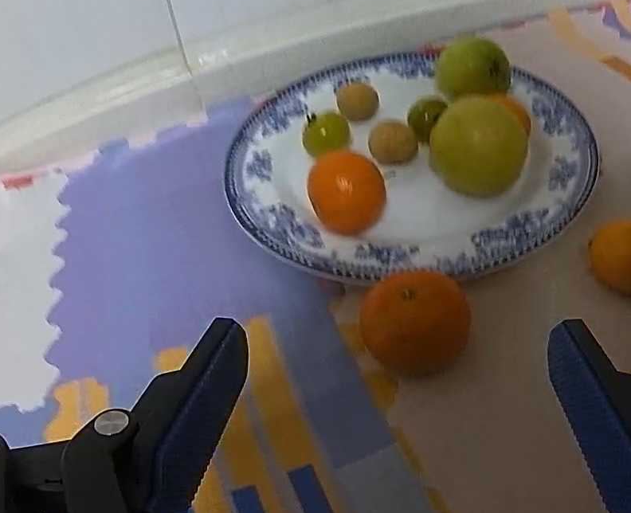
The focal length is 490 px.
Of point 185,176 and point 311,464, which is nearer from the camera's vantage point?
point 311,464

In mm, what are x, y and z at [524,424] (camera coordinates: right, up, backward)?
(75, -65, -163)

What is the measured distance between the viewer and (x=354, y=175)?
0.23 m

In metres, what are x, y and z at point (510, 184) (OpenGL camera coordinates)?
(0.098, 0.035, -0.230)

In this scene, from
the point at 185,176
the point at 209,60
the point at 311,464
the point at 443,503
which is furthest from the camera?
the point at 209,60

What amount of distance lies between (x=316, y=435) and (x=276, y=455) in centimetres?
1.8

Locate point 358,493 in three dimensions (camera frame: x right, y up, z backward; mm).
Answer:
(12, -85, -160)

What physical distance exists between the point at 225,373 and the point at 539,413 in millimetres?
123

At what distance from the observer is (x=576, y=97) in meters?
0.29

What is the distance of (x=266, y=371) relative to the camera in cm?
20.3

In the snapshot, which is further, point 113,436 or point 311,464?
point 311,464

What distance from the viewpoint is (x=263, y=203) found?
10.21 inches

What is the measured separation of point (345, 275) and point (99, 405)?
0.428 feet

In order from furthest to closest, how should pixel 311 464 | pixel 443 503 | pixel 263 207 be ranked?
pixel 263 207, pixel 311 464, pixel 443 503

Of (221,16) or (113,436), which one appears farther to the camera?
(221,16)

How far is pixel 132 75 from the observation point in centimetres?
32.2

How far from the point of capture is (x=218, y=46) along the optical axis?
1.079ft

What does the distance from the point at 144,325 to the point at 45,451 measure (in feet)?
0.53

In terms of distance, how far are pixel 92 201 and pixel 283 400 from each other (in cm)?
20.5

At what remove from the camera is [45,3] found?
0.27 m

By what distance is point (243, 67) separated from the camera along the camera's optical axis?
1.087 feet

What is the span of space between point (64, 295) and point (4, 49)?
18.1 centimetres

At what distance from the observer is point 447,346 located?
0.17 m
